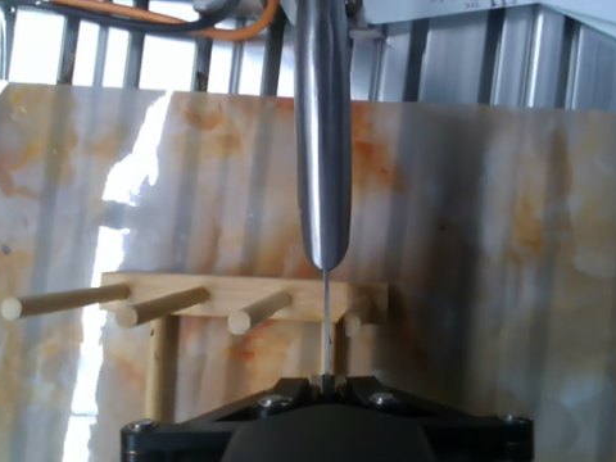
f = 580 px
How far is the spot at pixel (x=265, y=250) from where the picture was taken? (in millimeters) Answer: 326 millimeters
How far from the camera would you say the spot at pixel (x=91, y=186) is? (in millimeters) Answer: 343 millimeters
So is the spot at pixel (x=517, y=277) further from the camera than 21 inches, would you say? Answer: no
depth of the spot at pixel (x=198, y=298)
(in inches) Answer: 11.6 inches
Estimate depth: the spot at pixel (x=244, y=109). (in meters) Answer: 0.329 meters
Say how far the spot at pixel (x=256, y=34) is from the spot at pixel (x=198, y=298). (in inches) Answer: 5.8 inches
